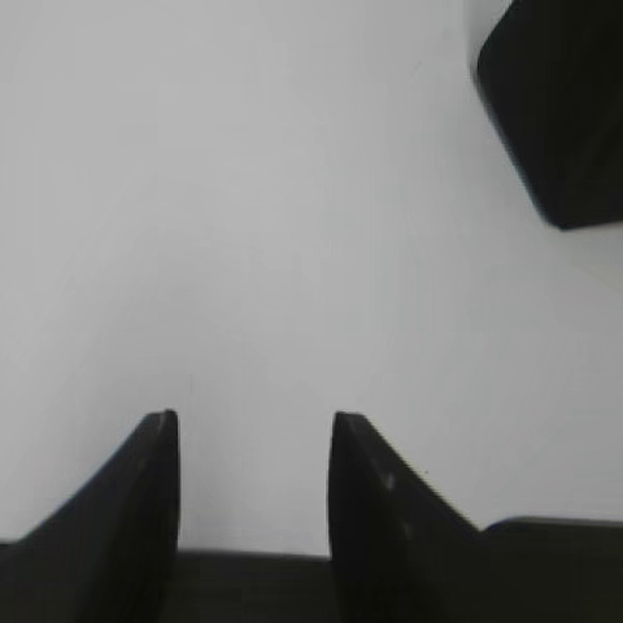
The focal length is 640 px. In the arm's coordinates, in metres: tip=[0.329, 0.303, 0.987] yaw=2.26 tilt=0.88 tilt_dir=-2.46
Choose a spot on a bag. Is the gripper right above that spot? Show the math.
Bag: pixel (579, 117)
Spot straight below the gripper: (240, 576)
Gap right in the picture ≈ 0.195 m
Gap up in the picture ≈ 0.244 m
Picture right, in the arm's axes = (cos(yaw), sin(yaw)) = (cos(2.26), sin(2.26)) = (-0.636, 0.772)
Picture up, in the arm's axes = (-sin(yaw), cos(yaw)) = (-0.772, -0.636)
Move = gap right · picture right + gap up · picture up = 0.195 · (-0.636, 0.772) + 0.244 · (-0.772, -0.636) = (-0.312, -0.005) m
Target = tip + move = (0.329, 0.303) + (-0.312, -0.005) = (0.017, 0.298) m
Distance to move = √((-0.312)² + (-0.005)²) = 0.312 m
Lined up (within 0.02 m)? 0.312 ≥ 0.02, so no
